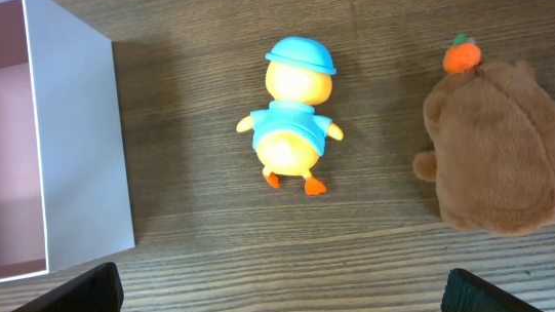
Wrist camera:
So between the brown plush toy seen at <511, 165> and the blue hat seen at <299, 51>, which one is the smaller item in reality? The blue hat
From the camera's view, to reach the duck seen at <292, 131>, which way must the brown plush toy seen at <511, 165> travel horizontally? Left
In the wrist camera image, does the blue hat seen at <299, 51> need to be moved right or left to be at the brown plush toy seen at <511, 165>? Right
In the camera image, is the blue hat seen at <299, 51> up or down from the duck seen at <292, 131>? Up
